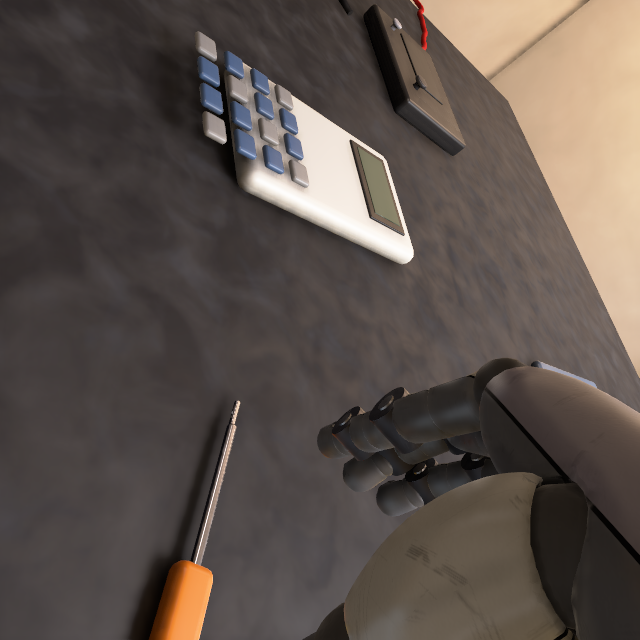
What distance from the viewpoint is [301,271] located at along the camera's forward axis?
1.391 ft

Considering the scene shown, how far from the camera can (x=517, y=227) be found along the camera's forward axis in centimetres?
92.8

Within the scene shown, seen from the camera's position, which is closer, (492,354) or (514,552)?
(514,552)

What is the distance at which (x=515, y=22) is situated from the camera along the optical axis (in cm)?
210.5

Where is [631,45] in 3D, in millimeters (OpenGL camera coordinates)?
(1088, 959, -1897)

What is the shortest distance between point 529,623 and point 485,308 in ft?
2.02

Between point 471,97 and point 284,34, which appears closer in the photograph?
point 284,34

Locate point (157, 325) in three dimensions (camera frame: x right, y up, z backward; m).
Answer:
(-0.091, -0.003, -0.303)

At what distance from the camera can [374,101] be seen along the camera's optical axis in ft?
2.33

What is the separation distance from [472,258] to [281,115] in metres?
0.35

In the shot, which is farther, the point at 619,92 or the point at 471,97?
the point at 619,92

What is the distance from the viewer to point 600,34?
6.528 feet

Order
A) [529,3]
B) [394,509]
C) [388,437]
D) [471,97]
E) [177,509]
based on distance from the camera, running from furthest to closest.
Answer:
[529,3] > [471,97] > [177,509] > [394,509] > [388,437]

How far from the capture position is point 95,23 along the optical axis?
1.259ft

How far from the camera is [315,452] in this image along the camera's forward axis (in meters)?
0.35

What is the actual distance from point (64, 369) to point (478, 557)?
0.23 metres

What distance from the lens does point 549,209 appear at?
46.34 inches

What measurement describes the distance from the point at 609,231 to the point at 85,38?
1830 millimetres

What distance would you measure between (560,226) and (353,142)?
802mm

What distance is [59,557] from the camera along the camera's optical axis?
0.715 ft

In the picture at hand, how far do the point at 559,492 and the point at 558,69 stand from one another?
240.3cm

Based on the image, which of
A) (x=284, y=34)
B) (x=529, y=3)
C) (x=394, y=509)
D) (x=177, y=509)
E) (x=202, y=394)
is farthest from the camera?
(x=529, y=3)

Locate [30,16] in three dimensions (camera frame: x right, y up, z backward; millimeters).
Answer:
(-182, 191, -342)
